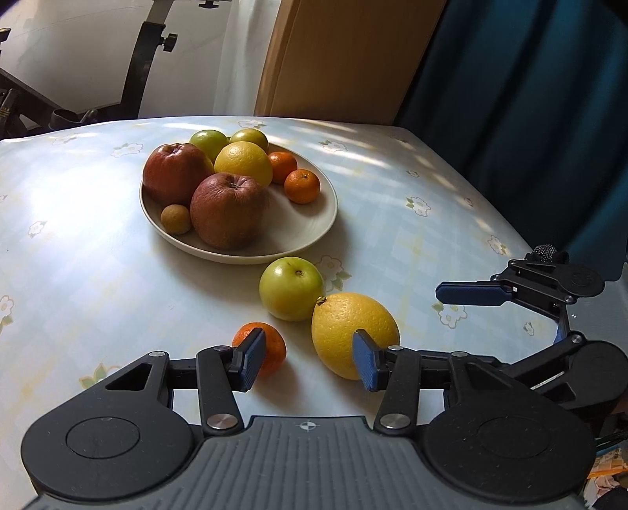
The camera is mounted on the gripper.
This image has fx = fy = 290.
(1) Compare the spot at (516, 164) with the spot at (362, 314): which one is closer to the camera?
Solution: the spot at (362, 314)
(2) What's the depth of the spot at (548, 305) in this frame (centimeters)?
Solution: 13.5 centimetres
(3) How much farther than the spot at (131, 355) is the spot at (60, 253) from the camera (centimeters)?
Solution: 2.5 centimetres
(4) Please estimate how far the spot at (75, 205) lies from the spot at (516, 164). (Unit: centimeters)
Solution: 71.2 centimetres
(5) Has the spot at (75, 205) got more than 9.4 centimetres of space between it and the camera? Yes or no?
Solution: yes
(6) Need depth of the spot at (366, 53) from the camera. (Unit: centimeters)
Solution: 43.9 centimetres
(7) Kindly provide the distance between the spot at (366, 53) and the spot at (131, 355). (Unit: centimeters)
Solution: 58.0 centimetres
